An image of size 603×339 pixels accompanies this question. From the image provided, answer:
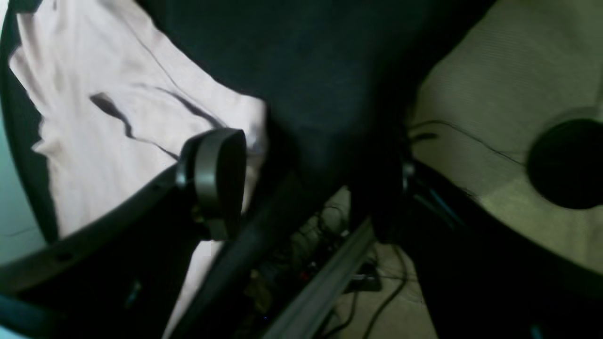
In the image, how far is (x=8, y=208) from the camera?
0.67 m

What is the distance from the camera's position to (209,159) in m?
0.08

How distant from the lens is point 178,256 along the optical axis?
77 millimetres

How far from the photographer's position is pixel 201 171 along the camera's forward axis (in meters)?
0.08

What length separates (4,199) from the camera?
0.67 metres

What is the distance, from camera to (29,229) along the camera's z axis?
0.67 m

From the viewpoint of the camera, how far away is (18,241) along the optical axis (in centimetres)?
63.8
